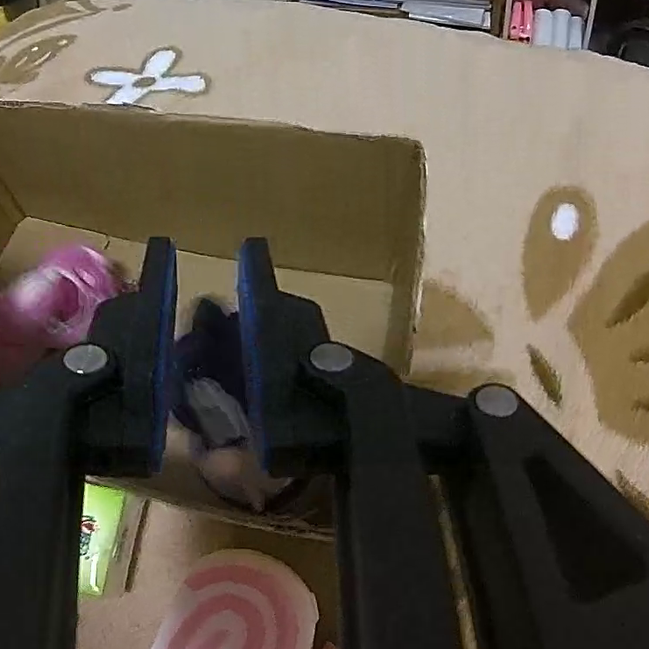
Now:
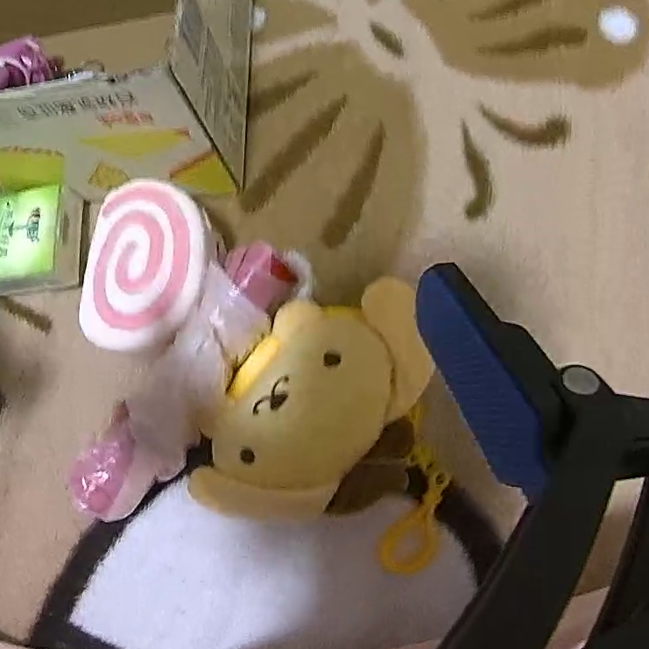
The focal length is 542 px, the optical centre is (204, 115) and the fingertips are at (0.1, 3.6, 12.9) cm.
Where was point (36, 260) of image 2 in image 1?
[84, 579]
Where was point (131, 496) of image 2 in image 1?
out of view
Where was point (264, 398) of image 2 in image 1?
out of view
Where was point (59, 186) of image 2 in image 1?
[125, 495]
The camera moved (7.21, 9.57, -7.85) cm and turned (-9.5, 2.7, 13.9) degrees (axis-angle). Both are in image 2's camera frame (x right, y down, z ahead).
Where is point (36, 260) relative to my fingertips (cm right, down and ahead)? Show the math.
In image 1: (84, 579)
Lens distortion: too large to triangulate
Estimated depth ~ 26.3 cm
Right of the camera ~ -8.7 cm
Down from the camera ~ 7.5 cm
From the fingertips = (right, down, depth) - fingertips = (-8.7, 7.5, 26.3) - (0.1, 3.6, 12.9) = (-8.8, 3.9, 13.4) cm
Between the fingers? no
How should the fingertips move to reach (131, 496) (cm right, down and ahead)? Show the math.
In image 1: out of view, so can't triangulate
Estimated depth ~ 17.7 cm
Right of the camera ~ -2.9 cm
Down from the camera ~ 15.3 cm
From the fingertips = (right, down, depth) - fingertips = (-2.9, 15.3, 17.7) - (0.1, 3.6, 12.9) = (-3.0, 11.7, 4.8) cm
Between the fingers? no
